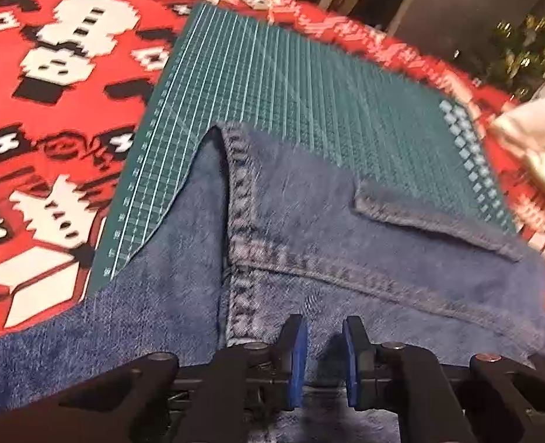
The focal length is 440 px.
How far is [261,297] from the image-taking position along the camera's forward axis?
0.170m

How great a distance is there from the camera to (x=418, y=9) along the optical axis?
1546mm

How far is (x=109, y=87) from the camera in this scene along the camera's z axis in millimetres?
251

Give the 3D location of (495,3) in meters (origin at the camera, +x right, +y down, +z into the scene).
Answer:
(0.894, -0.916, 1.464)

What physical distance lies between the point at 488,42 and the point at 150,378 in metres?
1.880

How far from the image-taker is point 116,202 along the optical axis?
204mm

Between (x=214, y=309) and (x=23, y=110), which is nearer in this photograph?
(x=214, y=309)

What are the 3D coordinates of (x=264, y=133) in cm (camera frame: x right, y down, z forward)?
(-0.5, -4.7, 22.8)

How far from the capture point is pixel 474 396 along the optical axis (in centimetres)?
8.3

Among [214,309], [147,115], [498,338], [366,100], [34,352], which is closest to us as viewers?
[34,352]

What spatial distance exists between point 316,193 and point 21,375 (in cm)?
15.4

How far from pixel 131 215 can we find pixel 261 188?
0.065m

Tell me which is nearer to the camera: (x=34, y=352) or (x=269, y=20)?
(x=34, y=352)

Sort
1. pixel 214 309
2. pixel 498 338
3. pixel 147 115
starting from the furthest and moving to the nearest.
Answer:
pixel 147 115 > pixel 498 338 > pixel 214 309

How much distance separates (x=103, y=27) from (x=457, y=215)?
0.281 m

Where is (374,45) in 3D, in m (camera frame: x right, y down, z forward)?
(0.109, -0.195, 0.441)

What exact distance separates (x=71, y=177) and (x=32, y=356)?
106mm

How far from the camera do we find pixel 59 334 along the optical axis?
5.25 inches

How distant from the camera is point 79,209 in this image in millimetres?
196

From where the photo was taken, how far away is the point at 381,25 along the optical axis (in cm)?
162.2

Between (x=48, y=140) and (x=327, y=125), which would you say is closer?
(x=48, y=140)

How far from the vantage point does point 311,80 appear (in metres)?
0.337

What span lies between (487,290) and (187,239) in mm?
160
